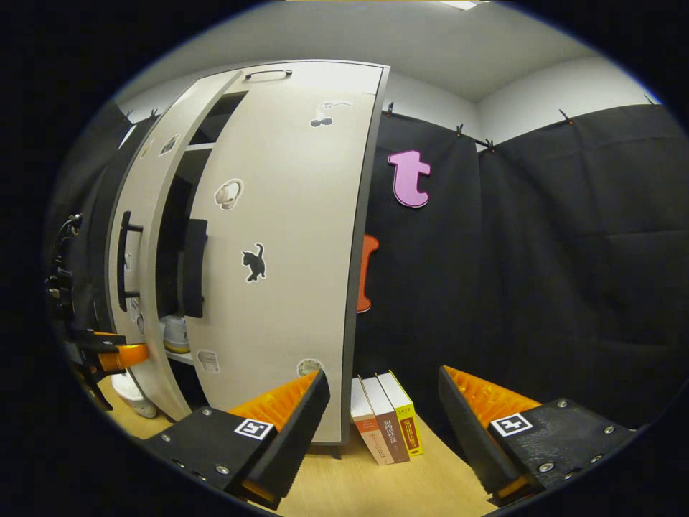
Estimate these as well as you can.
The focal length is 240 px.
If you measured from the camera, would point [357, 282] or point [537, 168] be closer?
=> point [357, 282]
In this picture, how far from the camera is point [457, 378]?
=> 10.8 cm
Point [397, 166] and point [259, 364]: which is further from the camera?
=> point [397, 166]
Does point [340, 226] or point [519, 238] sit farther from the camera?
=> point [519, 238]
